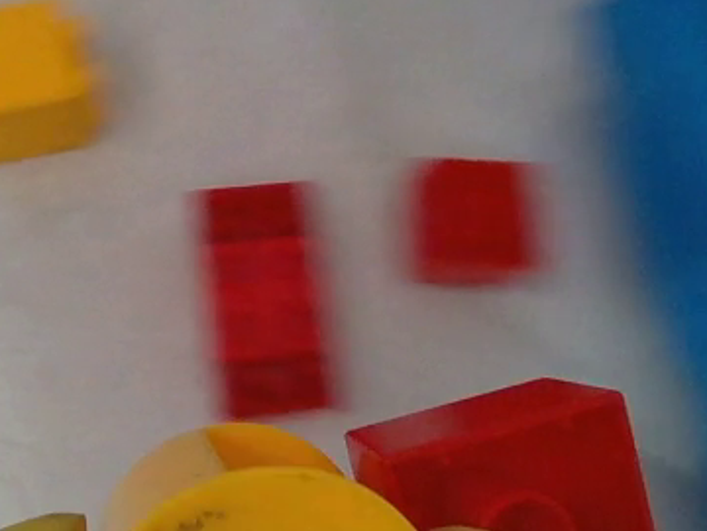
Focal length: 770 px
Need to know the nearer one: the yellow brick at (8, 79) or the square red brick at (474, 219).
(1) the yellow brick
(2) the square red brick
(1)
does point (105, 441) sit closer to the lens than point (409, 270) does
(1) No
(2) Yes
(2)
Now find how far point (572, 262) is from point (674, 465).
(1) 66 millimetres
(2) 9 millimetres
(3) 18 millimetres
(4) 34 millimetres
(1)
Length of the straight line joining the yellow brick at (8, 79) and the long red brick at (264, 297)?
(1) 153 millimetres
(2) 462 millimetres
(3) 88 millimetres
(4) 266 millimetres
(3)
